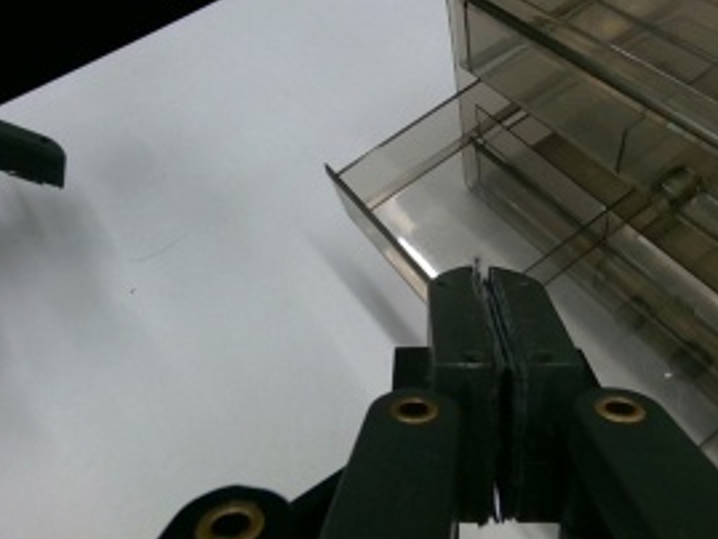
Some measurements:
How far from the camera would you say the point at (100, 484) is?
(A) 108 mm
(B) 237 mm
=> (B)
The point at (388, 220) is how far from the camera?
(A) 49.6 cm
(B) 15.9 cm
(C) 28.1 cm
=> (C)
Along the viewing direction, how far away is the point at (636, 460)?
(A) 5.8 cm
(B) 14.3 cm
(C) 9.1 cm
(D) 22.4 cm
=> (A)
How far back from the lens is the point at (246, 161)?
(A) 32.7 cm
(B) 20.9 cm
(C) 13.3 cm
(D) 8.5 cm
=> (A)
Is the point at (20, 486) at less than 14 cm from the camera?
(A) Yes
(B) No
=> (B)
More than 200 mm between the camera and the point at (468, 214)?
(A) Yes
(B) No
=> (A)
